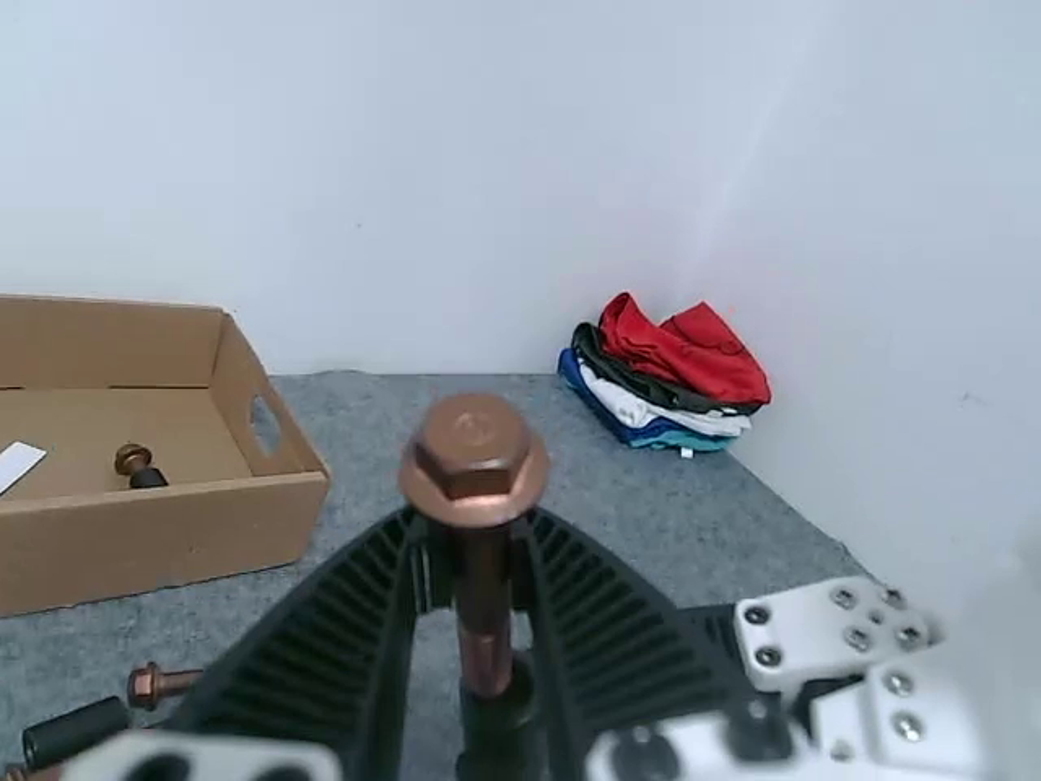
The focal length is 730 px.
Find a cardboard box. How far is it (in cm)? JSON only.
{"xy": [100, 375], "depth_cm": 48.8}
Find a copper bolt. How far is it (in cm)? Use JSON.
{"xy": [150, 684], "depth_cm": 32.2}
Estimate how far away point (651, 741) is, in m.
0.07
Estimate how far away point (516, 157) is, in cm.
61.4
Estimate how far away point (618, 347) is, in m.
0.76
